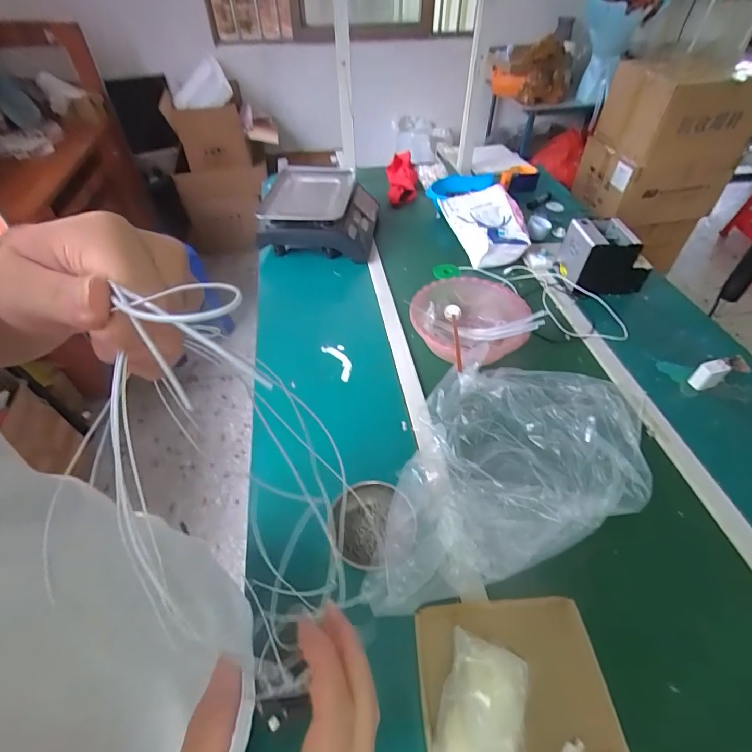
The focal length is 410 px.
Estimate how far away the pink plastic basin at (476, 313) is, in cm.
91.1
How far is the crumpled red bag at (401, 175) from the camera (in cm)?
147.9
